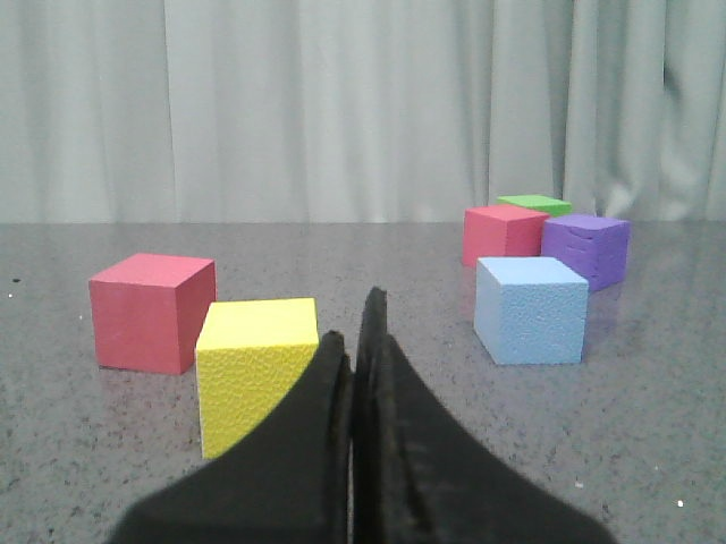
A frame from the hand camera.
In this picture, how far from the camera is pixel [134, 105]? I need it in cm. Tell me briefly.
Roughly 74.8 centimeters.
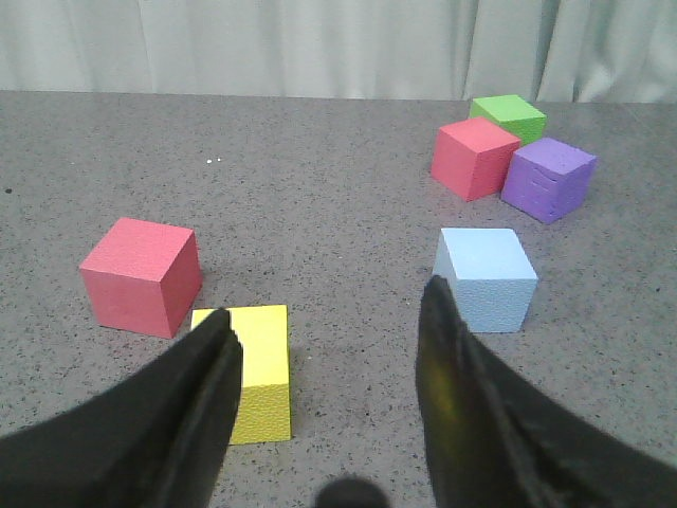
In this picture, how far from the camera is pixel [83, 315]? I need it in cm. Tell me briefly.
Roughly 41.0 centimeters.
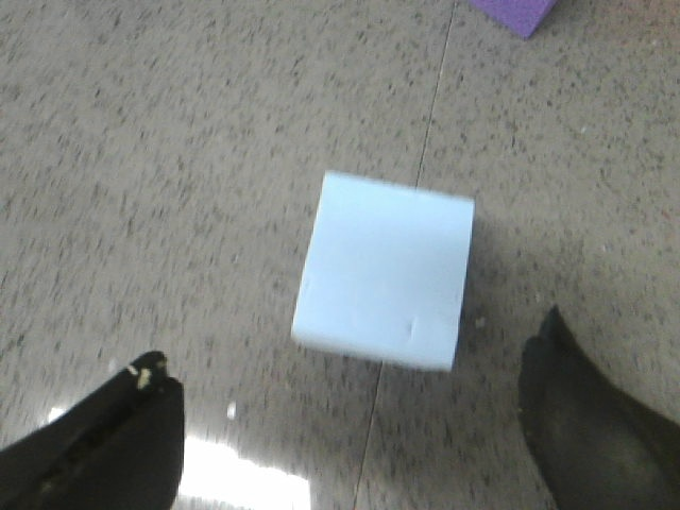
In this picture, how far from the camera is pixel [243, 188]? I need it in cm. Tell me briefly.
Roughly 26.3 centimeters.
